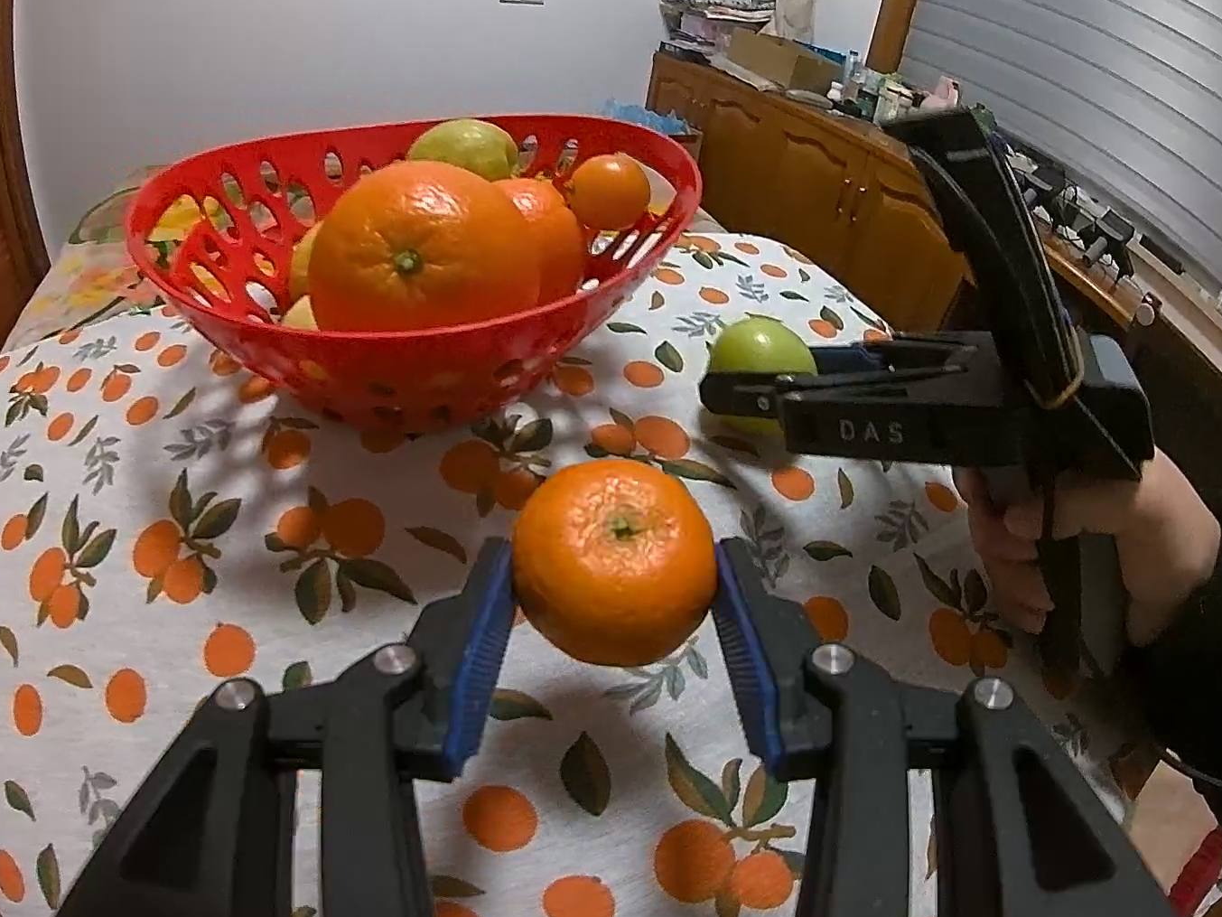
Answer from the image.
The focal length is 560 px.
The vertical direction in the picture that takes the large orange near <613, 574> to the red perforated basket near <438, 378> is up.
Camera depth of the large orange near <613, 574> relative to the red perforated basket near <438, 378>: closer.
